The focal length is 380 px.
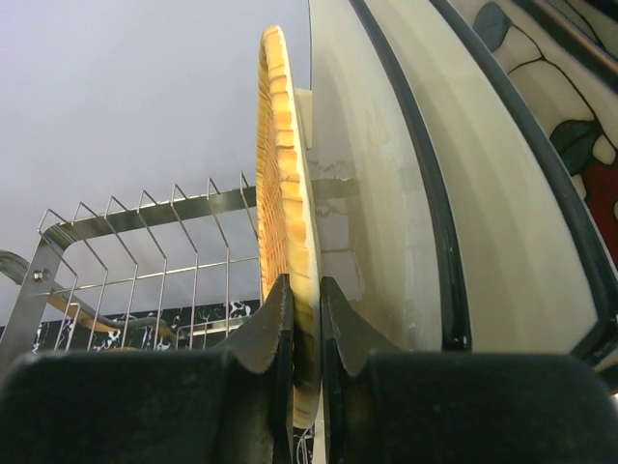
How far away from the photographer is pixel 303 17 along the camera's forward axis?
31.4 centimetres

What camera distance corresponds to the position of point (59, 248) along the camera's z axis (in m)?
0.350

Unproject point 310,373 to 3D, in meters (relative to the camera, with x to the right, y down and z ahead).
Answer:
(-0.001, 0.042, 0.115)

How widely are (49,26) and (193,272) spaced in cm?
38.2

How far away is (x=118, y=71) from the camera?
0.338 metres

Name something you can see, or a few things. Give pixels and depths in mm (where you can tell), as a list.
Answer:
- orange woven plate (278,164)
- steel dish rack (145,251): 560 mm
- flower-patterned plate (570,126): 124 mm

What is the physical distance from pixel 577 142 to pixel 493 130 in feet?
0.155

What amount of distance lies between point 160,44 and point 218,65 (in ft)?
0.164

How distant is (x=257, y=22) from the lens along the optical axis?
31.4 cm

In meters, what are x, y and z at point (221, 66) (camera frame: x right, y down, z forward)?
(-0.082, -0.153, 0.340)

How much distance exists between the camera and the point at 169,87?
0.354 metres

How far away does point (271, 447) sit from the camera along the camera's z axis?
7.1cm

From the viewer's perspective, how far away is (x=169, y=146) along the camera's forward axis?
408 millimetres

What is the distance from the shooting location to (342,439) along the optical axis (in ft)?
0.213

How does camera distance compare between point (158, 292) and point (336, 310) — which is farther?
point (158, 292)

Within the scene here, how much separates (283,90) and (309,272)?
0.228 ft

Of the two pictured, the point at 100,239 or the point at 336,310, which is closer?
the point at 336,310

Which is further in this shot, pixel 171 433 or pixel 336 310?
pixel 336 310
